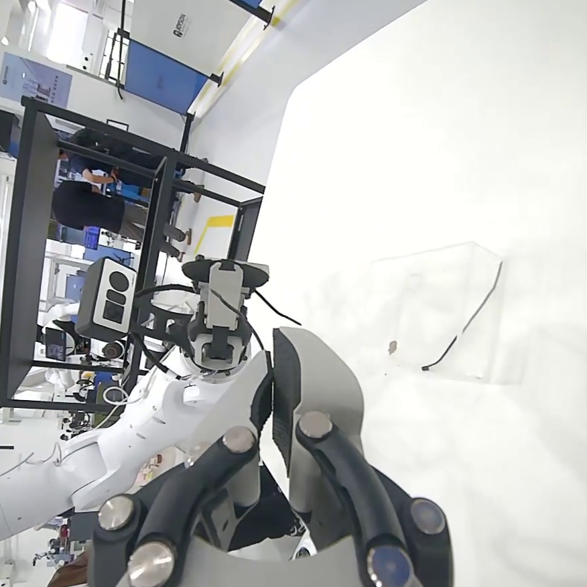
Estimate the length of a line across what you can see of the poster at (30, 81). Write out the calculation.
Real size ≈ 65.8 cm
Endpoints: (0, 74), (69, 91)
Size in pixels = √((69 - 0)² + (91 - 74)²) = 71 px
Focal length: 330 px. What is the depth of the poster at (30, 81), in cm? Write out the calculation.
Distance from the camera = focal length × real size / size in pixels = 330 × 65.8 / 71 = 305.8 cm
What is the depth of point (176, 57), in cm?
309.1
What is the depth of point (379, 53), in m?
0.385
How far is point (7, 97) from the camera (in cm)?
304.8
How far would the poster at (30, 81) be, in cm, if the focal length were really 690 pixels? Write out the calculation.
Distance from the camera = focal length × real size / size in pixels = 690 × 65.8 / 71 = 639.5 cm
